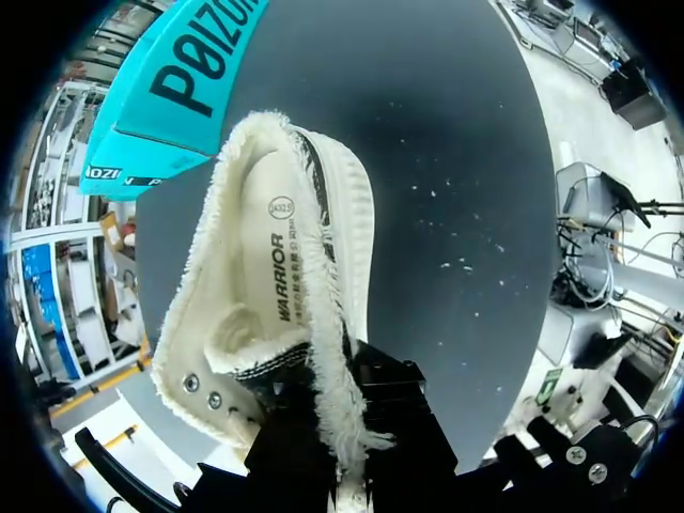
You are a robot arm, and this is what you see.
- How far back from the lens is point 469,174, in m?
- 0.169 m or so.
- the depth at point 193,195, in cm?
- Maybe 24.6 cm.
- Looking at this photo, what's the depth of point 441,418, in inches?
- Roughly 7.9 in.
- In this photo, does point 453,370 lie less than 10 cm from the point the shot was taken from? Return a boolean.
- False
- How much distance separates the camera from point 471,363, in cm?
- Roughly 18.6 cm.
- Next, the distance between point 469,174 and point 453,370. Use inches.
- They're about 7.4 in apart.
